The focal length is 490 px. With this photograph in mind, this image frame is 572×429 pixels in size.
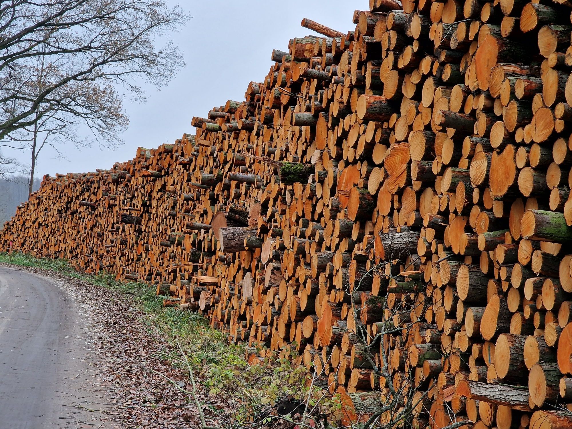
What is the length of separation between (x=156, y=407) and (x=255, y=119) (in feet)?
16.6

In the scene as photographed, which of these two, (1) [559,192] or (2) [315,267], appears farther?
(2) [315,267]

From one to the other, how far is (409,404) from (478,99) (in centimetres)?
216

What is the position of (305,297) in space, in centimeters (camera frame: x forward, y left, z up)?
(538, -21, -90)

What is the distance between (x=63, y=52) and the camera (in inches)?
902

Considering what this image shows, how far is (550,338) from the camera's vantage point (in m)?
2.61

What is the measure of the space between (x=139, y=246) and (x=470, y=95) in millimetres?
11610

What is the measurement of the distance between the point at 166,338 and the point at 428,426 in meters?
5.27

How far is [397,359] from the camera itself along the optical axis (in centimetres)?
380

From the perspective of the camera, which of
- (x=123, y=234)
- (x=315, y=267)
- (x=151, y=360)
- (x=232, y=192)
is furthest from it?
(x=123, y=234)

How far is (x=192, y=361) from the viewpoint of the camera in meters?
6.22

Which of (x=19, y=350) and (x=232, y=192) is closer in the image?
(x=19, y=350)

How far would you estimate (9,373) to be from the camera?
5953 mm

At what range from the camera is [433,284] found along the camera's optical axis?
3594 mm

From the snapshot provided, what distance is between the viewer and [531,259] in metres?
2.79

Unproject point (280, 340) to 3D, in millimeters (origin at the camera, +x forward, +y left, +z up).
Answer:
(5918, 63, -1509)

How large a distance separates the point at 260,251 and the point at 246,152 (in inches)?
83.3

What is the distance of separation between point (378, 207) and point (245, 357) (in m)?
3.10

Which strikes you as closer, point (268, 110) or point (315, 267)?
point (315, 267)

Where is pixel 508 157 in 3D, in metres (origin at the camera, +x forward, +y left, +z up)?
(2.96, -1.33, 0.34)

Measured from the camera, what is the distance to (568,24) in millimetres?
2854

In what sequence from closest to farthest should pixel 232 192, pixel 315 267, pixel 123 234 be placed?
pixel 315 267 < pixel 232 192 < pixel 123 234

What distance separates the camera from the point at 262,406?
13.8 feet
